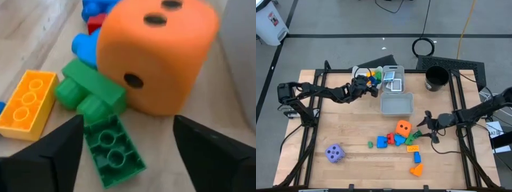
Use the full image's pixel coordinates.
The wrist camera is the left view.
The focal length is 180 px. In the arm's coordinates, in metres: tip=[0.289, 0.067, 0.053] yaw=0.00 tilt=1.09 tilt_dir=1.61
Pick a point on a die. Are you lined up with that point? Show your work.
Die: pixel (157, 51)
Going straight down, the gripper lands at: (130, 144)
Offset right in the picture ≈ 0.019 m
Offset up in the picture ≈ 0.037 m
Picture right, in the arm's axes = (cos(yaw), sin(yaw)) = (cos(0.00), sin(0.00)) = (1.000, 0.000)
Picture up, in the arm's axes = (-sin(yaw), cos(yaw)) = (0.000, 1.000)
Move = offset right × picture right + offset up × picture up = 0.019 × (1.000, 0.000) + 0.037 × (0.000, 1.000) = (0.019, 0.037) m
Goal = tip + move = (0.289, 0.067) + (0.019, 0.037) = (0.308, 0.104) m
Length of the move = √(0.019² + 0.037²) = 0.042 m
Lined up (within 0.02 m)? 0.042 ≥ 0.02, so no
